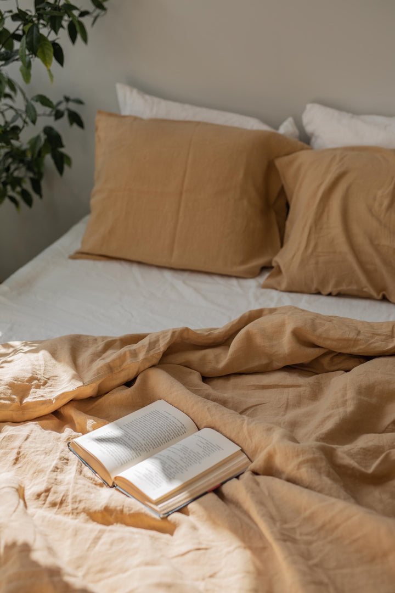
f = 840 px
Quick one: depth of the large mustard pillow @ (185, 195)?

2.44 m

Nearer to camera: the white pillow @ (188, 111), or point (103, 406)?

point (103, 406)

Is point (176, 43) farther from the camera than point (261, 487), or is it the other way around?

point (176, 43)

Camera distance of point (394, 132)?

2.39 m

